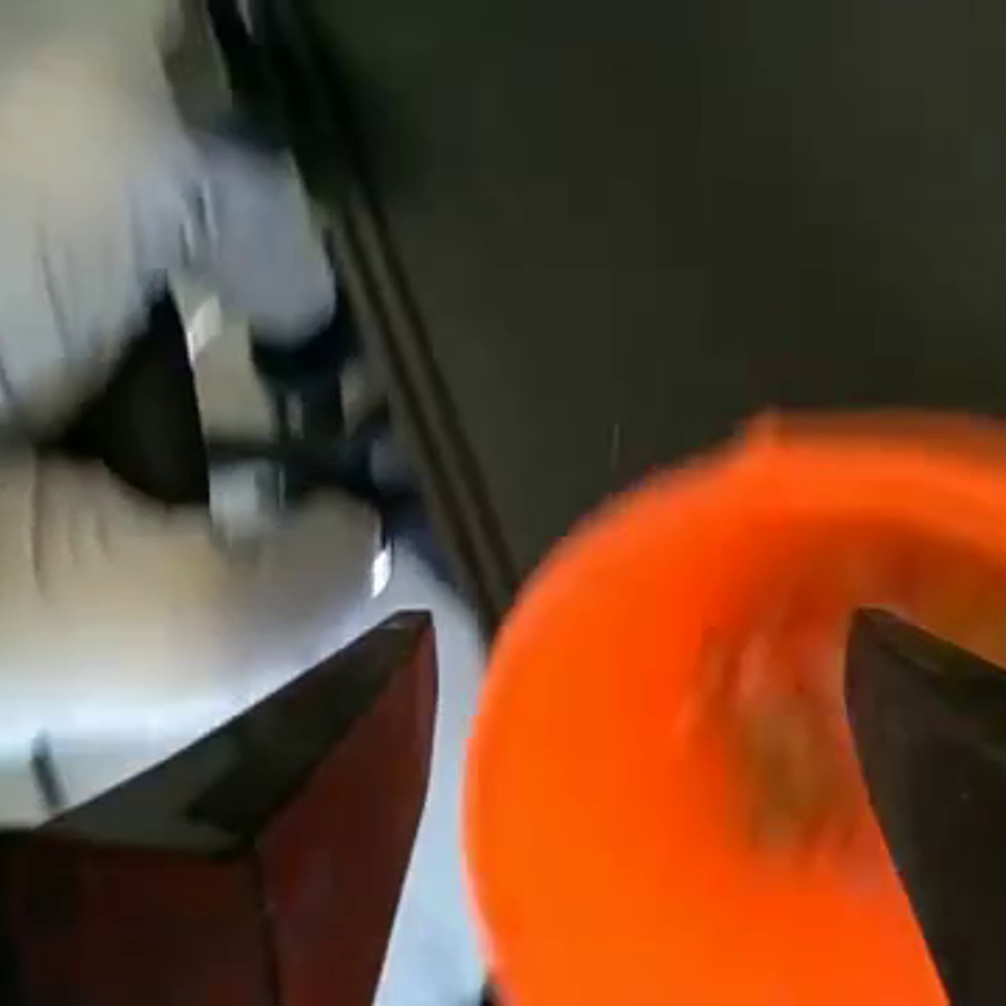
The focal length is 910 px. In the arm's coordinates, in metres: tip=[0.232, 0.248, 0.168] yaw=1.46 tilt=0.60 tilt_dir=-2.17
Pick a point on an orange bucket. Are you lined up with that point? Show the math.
Orange bucket: at (638, 741)
Spot straight below the gripper: (903, 528)
Gap right in the image: about -0.052 m
Gap up in the image: about -0.052 m
Image right, in the arm's axes = (cos(yaw), sin(yaw)) = (cos(1.46), sin(1.46)) = (0.111, 0.994)
Image up, in the arm's axes = (-sin(yaw), cos(yaw)) = (-0.994, 0.111)
Move = gap right * image right + gap up * image up = -0.052 * (0.111, 0.994) + (-0.052) * (-0.994, 0.111) = (0.046, -0.057) m
Target = tip + move = (0.232, 0.248) + (0.046, -0.057) = (0.278, 0.191) m
Length of the move = sqrt(0.046^2 + (-0.057)^2) = 0.073 m
Lined up (within 0.02 m)? 0.073 >= 0.02, so no
